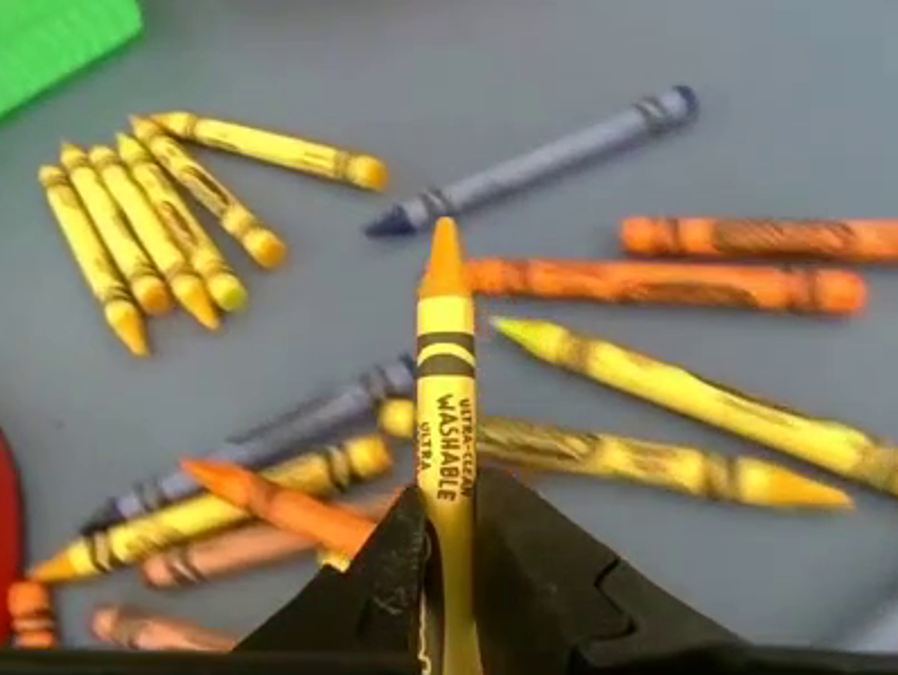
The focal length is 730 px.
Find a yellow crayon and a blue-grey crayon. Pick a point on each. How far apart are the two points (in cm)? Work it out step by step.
Yellow crayon: pixel (824, 441), depth ≈ 13.9 cm
Blue-grey crayon: pixel (664, 111), depth ≈ 18.8 cm
Offset across the image ≈ 8.2 cm
Depth offset = 18.8 − 13.9 = 4.9 cm
Straight-line distance = √(offset across the image² + depth offset²) = √(8.2² + 4.9²) = 9.6 cm
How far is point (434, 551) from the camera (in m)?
0.090
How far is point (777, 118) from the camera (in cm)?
18.4
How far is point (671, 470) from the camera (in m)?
0.146
